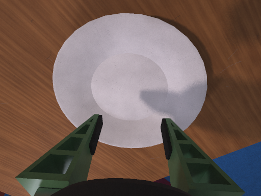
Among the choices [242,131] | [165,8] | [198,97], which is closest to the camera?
[165,8]

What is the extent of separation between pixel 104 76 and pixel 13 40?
0.099 metres

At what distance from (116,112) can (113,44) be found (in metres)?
0.086

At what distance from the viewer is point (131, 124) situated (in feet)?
0.624

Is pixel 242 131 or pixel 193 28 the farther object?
pixel 242 131

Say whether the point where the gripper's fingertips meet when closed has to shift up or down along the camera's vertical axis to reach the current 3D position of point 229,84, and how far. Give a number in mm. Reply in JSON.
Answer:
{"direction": "up", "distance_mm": 34}

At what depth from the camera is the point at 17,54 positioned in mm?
153

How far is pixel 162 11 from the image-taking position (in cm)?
12.4

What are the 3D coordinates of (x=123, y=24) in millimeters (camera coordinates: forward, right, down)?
(114, -6, -60)

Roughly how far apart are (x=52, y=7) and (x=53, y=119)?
0.467ft

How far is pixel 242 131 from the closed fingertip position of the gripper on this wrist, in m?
0.173

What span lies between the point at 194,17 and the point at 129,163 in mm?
234

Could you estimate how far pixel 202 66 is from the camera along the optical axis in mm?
126

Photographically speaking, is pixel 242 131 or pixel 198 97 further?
pixel 242 131

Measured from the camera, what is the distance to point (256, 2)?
116mm

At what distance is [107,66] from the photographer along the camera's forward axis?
0.491 feet

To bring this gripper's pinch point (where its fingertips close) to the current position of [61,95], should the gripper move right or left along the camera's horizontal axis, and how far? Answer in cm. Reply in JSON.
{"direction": "left", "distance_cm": 7.7}

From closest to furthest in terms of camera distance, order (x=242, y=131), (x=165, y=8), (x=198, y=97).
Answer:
(x=165, y=8) < (x=198, y=97) < (x=242, y=131)

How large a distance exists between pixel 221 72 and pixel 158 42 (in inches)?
3.11

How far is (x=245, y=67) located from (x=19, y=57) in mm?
242

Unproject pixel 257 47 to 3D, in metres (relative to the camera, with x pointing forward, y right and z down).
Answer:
(0.135, 0.122, -0.049)

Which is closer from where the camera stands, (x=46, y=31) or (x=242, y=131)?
(x=46, y=31)

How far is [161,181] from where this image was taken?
4.438ft

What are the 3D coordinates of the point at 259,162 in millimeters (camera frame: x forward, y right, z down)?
(1214, 1115, 559)

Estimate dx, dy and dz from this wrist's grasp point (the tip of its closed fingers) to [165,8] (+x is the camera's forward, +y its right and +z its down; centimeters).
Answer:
(0.5, 2.9, -9.7)

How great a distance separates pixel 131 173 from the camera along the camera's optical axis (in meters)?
0.267

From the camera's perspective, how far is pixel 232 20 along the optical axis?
4.88 inches
